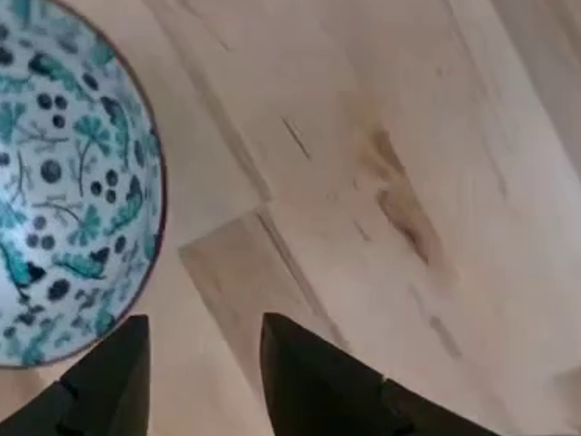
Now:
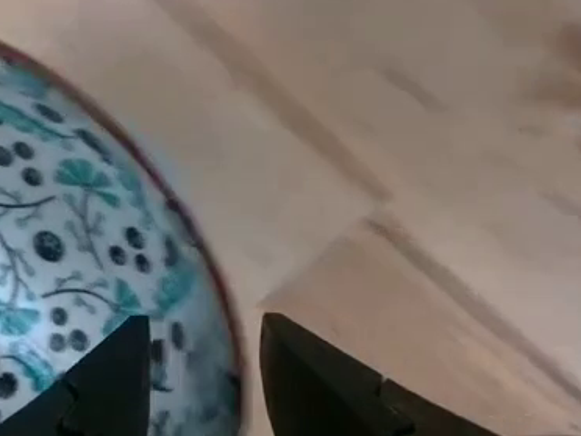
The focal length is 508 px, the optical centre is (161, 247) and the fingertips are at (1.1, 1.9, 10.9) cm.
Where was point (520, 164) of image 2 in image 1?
[345, 202]
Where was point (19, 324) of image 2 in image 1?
[9, 222]
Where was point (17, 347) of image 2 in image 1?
[2, 236]
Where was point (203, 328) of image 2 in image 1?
[138, 244]
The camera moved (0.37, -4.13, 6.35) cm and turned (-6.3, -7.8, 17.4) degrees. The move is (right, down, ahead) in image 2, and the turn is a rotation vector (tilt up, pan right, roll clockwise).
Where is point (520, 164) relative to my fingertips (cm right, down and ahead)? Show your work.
Match in image 1: (345, 202)
Lens distortion: small
Corrected for the turn = (345, 202) rotated by (6.3, 7.8, -17.4) degrees = (399, 72)
Shift in x = 399 - 520 = -121 px
Pixels from centre = 399 - 161 = 238 px
Depth = (focal length * move right - pixels from centre * move ahead) / shift = (508 * 0.37 - 238 * 6.35) / (-121) = (187.96 - 1511.3) / (-121) = -1323.34 / (-121) = 10.9 cm
Right of the camera = (x - centre x) * depth / focal length = (520 - 161) * 10.9 / 508 = 7.7 cm
Down from the camera = (y - centre y) * depth / focal length = (164 - 247) * 10.9 / 508 = -1.8 cm
Offset = (right, down, depth) - fingertips = (7.7, -1.8, 10.9) - (1.1, 1.9, 10.9) = (6.6, -3.7, 0.0) cm
If I closed now, would that point be between the fingertips? no
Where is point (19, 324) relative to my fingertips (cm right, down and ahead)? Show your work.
Match in image 1: (9, 222)
Lens distortion: small
Corrected for the turn = (9, 222) rotated by (6.3, 7.8, -17.4) degrees = (71, 203)
Shift in y = 203 - 324 = -121 px
Pixels from centre = 203 - 247 = -44 px
Depth = (focal length * move down - pixels from centre * move ahead) / shift = (508 * (-4.13) - (-44) * 6.35) / (-121) = (-2098.04 - (-279.4)) / (-121) = -1818.64 / (-121) = 15.0 cm
Right of the camera = (x - centre x) * depth / focal length = (19 - 161) * 15.0 / 508 = -4.2 cm
Down from the camera = (y - centre y) * depth / focal length = (324 - 247) * 15.0 / 508 = 2.3 cm
Offset = (right, down, depth) - fingertips = (-4.2, 2.3, 15.0) - (1.1, 1.9, 10.9) = (-5.3, 0.4, 4.1) cm
If I closed now, would that point be between the fingertips? no
